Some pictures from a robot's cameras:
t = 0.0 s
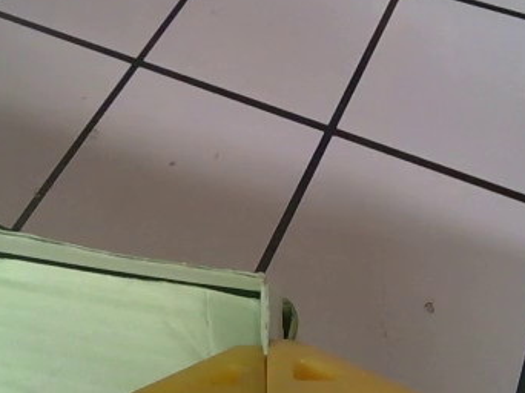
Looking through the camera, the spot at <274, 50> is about 29 centimeters away.
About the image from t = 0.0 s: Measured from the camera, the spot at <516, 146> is 26 centimeters away.
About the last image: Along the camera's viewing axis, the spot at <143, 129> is 27 centimeters out.
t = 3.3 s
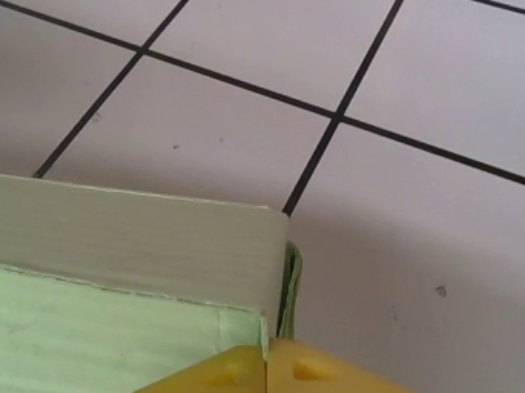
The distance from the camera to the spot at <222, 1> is 30 centimeters.
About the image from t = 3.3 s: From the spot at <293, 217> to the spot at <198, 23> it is 12 centimeters.
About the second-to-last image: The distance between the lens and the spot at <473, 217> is 24 centimeters.
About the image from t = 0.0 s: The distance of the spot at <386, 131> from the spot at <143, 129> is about 11 centimeters.
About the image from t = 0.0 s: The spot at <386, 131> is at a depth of 26 centimeters.
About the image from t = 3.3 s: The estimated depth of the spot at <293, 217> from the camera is 23 centimeters.
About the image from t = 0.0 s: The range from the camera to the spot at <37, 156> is 27 centimeters.
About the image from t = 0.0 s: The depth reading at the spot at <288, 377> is 8 centimeters.
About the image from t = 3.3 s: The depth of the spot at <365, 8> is 30 centimeters.
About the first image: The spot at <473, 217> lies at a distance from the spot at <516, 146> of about 4 centimeters.
